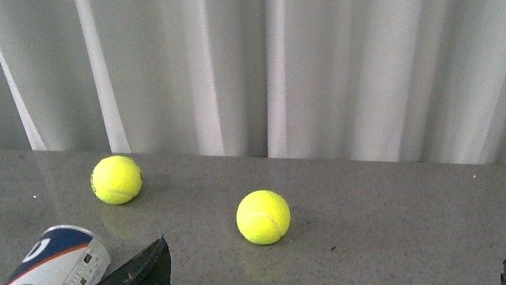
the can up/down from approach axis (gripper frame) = down: 20.8cm
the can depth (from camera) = 39.2cm
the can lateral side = left
